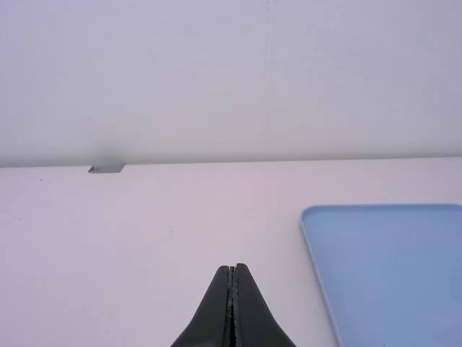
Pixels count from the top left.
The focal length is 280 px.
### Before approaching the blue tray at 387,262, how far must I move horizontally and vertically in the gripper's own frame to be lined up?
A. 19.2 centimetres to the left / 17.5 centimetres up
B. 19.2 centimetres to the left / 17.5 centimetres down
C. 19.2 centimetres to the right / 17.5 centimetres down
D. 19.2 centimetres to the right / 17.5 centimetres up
C

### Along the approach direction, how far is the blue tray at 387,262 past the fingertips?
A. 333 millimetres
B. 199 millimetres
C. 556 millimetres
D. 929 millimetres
B

